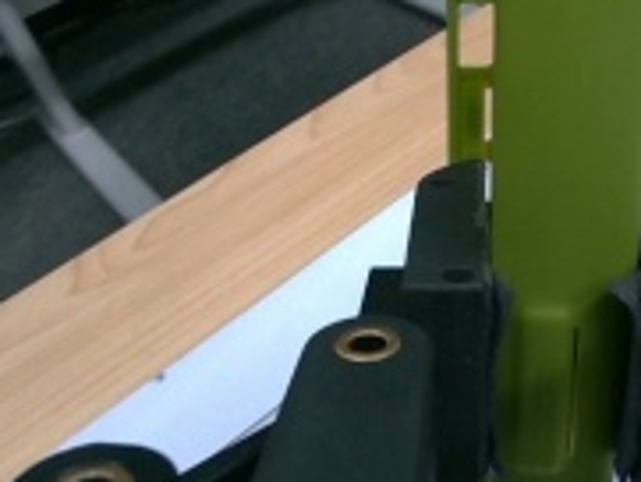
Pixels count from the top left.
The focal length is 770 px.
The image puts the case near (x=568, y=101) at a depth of 7 cm.
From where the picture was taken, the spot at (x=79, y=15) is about 194 cm away.
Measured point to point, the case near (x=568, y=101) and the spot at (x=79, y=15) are 202 cm apart.
